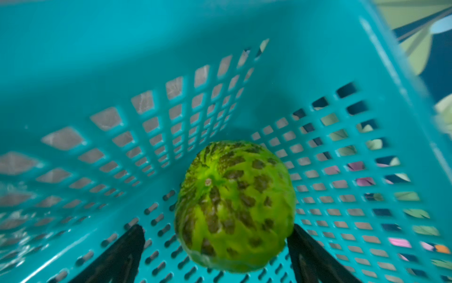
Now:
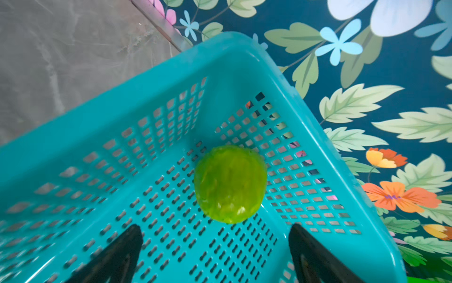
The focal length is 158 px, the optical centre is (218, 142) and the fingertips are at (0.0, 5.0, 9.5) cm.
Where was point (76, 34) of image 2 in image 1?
out of view
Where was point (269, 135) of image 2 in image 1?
[346, 157]
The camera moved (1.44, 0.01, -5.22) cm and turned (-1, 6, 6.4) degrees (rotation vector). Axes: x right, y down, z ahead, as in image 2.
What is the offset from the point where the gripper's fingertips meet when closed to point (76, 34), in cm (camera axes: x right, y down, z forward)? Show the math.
In image 1: out of view, so can't triangulate
Depth by eye ~ 17.0 cm
Right of the camera ~ -15.3 cm
Down from the camera ~ -10.9 cm
From the fingertips = (right, down, depth) - fingertips = (-15.3, -10.9, 17.0) - (0.0, 5.0, 9.5) = (-15.3, -15.9, 7.5) cm
If I closed now, would that point be between the fingertips? no
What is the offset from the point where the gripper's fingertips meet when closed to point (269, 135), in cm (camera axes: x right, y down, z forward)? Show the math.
In image 1: (346, 157)
Lens distortion: small
With the camera's turn undone = (346, 157) rotated by (1, -6, -6.4) degrees = (321, 141)
Parallax in x = 321 - 269 = 52 px
Pixels from centre = 321 - 218 = 103 px
Depth = (focal length * move right - pixels from centre * move ahead) / parallax = (158 * 1.44 - 103 * (-5.22)) / 52 = (227.52 - (-537.66)) / 52 = 765.18 / 52 = 14.7 cm
Right of the camera = (x - centre x) * depth / focal length = (269 - 218) * 14.7 / 158 = 4.7 cm
Down from the camera = (y - centre y) * depth / focal length = (135 - 142) * 14.7 / 158 = -0.7 cm
From the fingertips = (right, down, depth) - fingertips = (4.7, -0.7, 14.7) - (0.0, 5.0, 9.5) = (4.7, -5.7, 5.2) cm
If I closed now, would that point be between the fingertips? no
